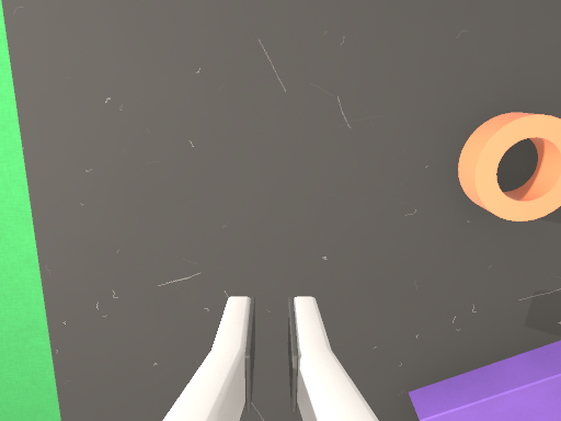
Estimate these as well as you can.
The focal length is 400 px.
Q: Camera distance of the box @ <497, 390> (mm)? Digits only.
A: 231
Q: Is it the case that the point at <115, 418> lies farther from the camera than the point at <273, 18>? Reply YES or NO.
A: YES
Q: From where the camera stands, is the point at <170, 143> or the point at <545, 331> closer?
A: point at <170, 143>
